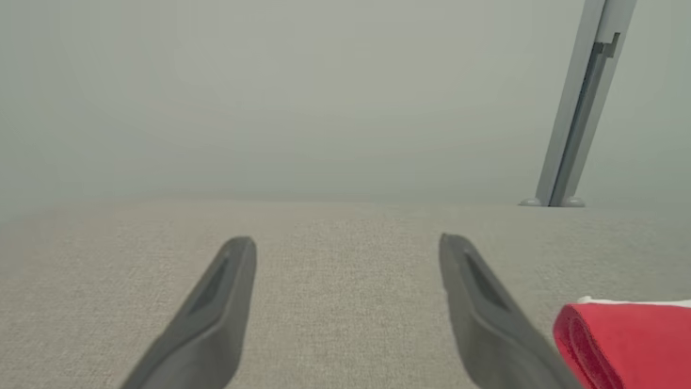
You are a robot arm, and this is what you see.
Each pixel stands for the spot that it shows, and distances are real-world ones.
the point at (x=440, y=0)–the point at (x=637, y=227) distance: 39 cm
depth of the point at (x=440, y=0): 63 cm
the point at (x=637, y=227) observed depth: 42 cm
the point at (x=400, y=355) depth: 26 cm
the point at (x=373, y=133) z distance from camera: 70 cm
the point at (x=436, y=182) z distance from camera: 74 cm
range to the point at (x=329, y=64): 66 cm
measured distance the point at (x=329, y=64) to the point at (x=373, y=133): 12 cm
